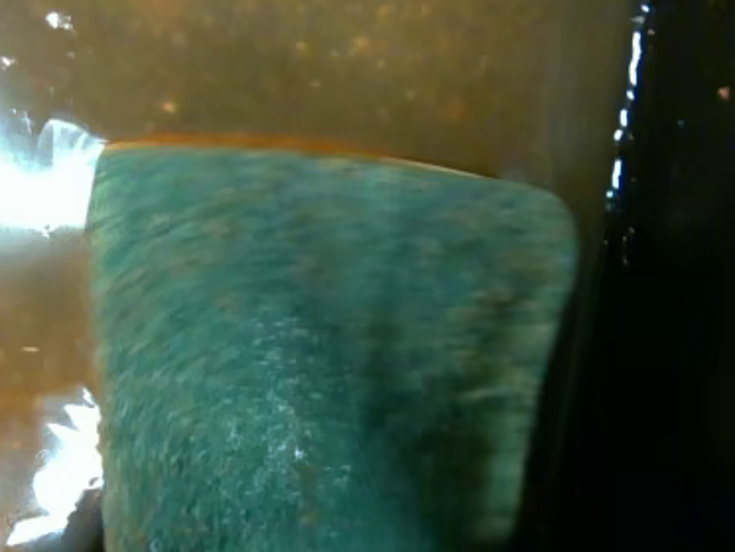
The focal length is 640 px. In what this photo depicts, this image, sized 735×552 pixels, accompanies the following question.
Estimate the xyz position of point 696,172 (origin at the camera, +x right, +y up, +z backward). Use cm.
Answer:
(4.4, 1.4, -9.2)

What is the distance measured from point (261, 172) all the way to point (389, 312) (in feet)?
0.08

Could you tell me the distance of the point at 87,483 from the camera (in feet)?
0.30

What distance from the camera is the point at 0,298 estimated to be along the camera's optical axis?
87 millimetres

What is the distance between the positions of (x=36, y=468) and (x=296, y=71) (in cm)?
7.1

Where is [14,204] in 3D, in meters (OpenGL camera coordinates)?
(-0.050, 0.010, -0.086)

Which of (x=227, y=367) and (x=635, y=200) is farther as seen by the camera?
(x=635, y=200)

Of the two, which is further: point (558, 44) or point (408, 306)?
point (558, 44)

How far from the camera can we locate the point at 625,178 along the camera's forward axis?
0.10 m

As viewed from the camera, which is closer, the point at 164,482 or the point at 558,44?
the point at 164,482

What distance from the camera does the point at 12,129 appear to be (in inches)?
3.34

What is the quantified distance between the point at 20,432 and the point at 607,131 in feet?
0.33

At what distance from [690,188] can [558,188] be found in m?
0.02

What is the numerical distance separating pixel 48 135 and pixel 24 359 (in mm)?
33

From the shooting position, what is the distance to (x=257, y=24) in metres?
0.09

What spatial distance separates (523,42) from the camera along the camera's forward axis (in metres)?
0.10

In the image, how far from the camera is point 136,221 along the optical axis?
0.238ft

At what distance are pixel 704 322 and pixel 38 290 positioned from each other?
9.1 cm

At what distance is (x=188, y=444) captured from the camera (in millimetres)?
77

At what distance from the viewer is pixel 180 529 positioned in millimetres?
73

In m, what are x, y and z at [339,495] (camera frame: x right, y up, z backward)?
(-0.004, -0.028, -0.082)
